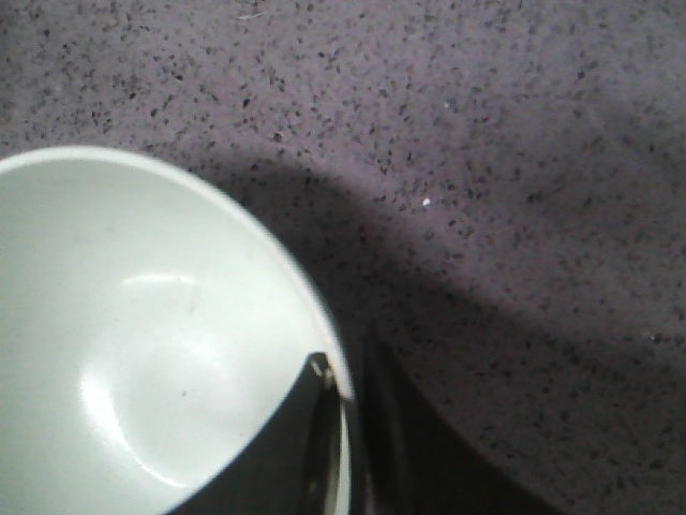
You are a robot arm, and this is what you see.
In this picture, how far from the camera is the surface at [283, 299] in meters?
0.141 meters
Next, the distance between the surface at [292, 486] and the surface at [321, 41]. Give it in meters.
0.131 meters
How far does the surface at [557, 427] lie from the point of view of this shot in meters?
0.142 meters
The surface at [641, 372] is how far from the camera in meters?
0.140 meters
